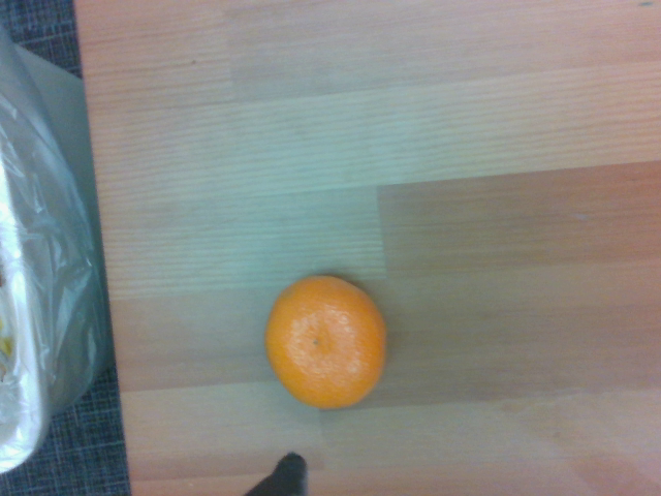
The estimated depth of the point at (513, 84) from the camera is 280 mm.
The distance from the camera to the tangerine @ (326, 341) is 257 mm.
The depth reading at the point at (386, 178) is 284 mm.
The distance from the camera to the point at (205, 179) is 287 mm.
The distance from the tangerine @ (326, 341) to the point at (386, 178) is 80 mm.
